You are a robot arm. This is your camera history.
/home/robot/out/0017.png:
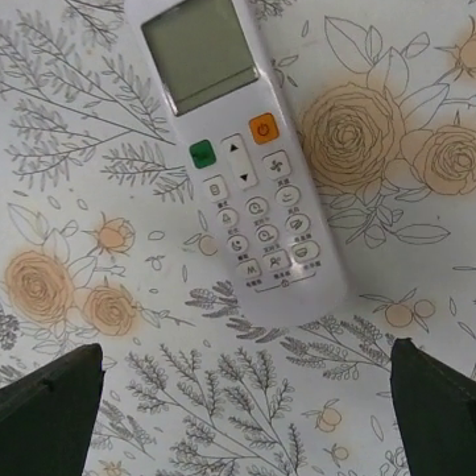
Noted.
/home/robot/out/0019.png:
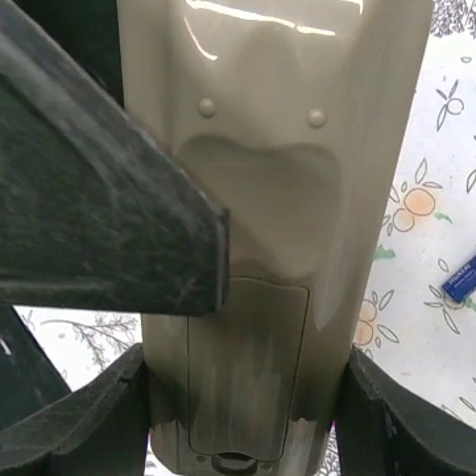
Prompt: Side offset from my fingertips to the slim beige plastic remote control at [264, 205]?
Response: right: 0.4 cm

